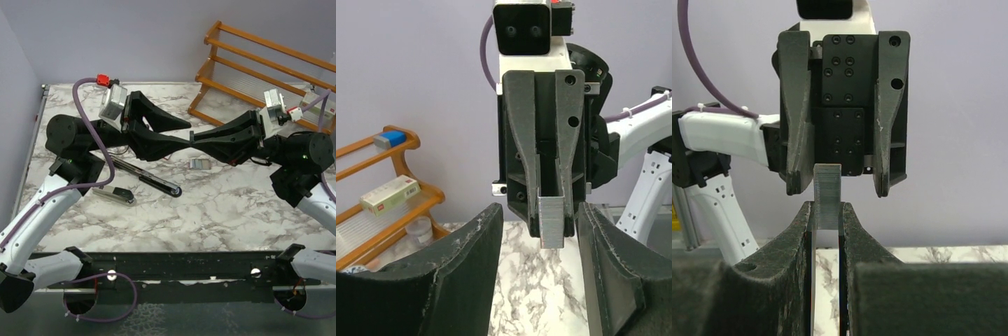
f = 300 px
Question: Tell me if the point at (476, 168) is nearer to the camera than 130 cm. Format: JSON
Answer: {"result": true}

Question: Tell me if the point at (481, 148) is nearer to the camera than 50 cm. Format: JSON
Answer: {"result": false}

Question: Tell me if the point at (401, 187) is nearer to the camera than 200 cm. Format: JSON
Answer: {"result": true}

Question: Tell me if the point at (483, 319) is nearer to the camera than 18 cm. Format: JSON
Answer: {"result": true}

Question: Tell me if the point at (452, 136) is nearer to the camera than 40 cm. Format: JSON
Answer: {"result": false}

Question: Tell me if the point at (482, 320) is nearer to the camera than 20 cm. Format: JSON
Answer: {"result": true}

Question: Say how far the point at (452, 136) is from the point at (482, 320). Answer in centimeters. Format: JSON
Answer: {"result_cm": 73.4}

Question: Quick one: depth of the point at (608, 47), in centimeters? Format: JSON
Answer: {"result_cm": 66.0}

